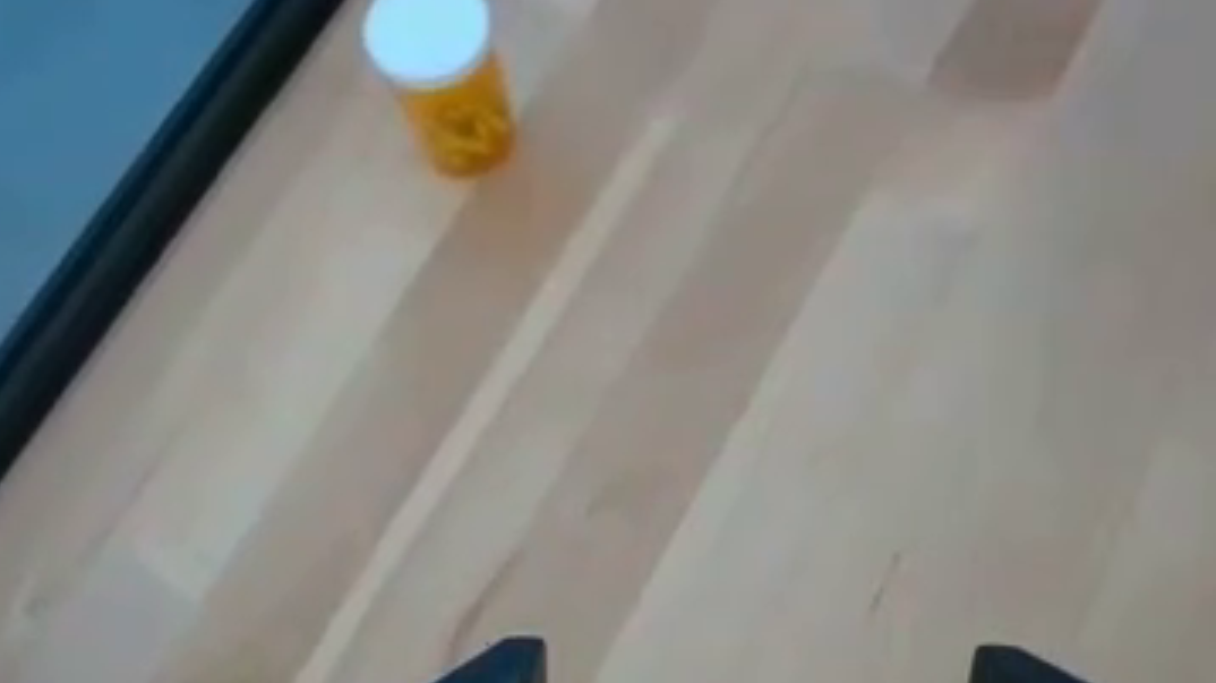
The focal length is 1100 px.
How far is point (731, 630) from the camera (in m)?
0.389
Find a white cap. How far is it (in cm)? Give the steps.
Pixel: (429, 22)
Opposite edges: (365, 30), (487, 30)
Size in the image = 487 - 365 = 122 px
Actual size ≈ 4.4 cm
Depth = focal length × actual size / size in the image = 1100 × 4.4 / 122 = 39.7 cm
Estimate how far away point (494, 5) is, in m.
0.471
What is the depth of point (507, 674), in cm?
9.5
